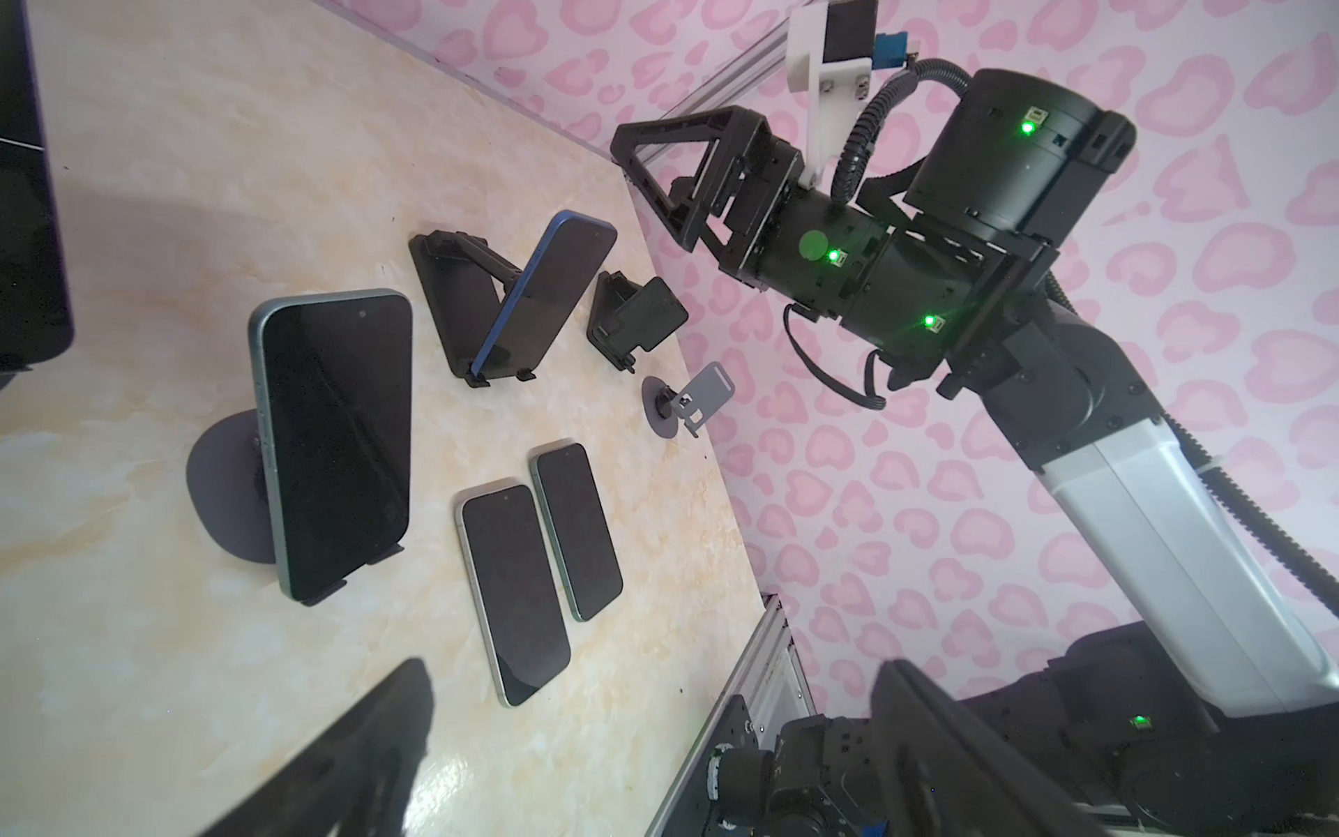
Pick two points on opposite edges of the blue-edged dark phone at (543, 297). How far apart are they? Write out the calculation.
Physical size ≈ 13.7 cm
Edge pixels: (502, 368), (591, 217)
Apparent size = sqrt((591 - 502)^2 + (368 - 217)^2) = 175 px
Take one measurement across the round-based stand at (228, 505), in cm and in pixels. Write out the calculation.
Physical size ≈ 6.7 cm
Edge pixels: (218, 421), (235, 556)
Apparent size = sqrt((235 - 218)^2 + (556 - 421)^2) = 136 px
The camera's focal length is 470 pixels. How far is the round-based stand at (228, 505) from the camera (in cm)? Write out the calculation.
Depth = focal length * physical size / apparent size = 470 * 6.7 / 136 = 23.2 cm
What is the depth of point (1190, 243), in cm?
51.0
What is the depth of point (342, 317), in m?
0.206
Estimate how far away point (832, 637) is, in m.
0.771
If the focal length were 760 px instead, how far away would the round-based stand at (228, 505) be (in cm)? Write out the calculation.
Depth = focal length * physical size / apparent size = 760 * 6.7 / 136 = 37.4 cm
